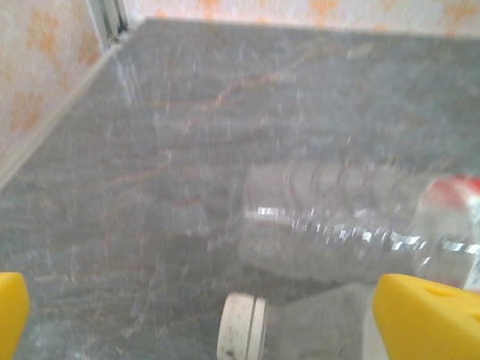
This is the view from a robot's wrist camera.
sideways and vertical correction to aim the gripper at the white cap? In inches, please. right: 0.7, down: 2.4
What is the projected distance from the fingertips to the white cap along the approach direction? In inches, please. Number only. 1.5
